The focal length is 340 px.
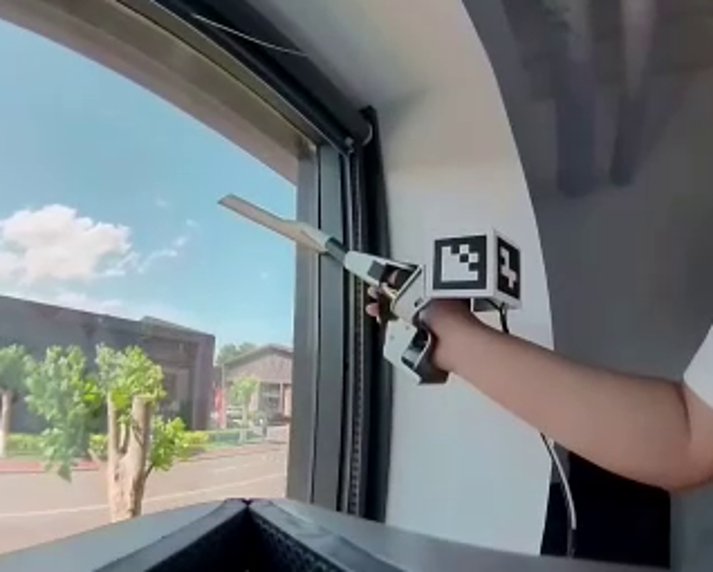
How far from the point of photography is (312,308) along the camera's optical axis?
63.8cm

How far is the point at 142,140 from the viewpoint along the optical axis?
15.55 inches

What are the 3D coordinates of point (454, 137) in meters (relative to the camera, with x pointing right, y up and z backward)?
(0.195, 0.283, -0.666)

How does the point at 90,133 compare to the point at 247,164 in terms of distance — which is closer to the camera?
the point at 90,133

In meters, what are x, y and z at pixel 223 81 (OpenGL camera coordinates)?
(-0.207, 0.364, -0.525)

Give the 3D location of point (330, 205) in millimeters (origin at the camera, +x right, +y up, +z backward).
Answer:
(-47, 161, -683)

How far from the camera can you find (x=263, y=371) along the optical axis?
1.781 feet

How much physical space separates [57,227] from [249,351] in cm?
33.9

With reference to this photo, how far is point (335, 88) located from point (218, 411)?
0.603m

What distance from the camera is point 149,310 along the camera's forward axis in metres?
0.373

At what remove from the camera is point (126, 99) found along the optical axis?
37.8 centimetres

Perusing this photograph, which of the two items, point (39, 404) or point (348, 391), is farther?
point (348, 391)

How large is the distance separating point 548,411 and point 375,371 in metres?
0.324

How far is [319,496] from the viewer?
53.0 cm

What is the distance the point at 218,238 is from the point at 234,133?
210 mm

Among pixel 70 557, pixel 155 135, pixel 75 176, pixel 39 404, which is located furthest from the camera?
pixel 155 135

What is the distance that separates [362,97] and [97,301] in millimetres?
679

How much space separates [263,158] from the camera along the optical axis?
622 mm

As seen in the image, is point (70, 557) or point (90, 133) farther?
point (90, 133)

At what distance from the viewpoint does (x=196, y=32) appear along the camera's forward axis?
38.4 centimetres

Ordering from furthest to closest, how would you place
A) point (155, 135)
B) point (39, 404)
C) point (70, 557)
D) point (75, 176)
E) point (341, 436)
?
point (341, 436) → point (155, 135) → point (75, 176) → point (39, 404) → point (70, 557)

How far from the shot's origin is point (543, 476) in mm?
453

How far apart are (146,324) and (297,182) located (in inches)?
17.91
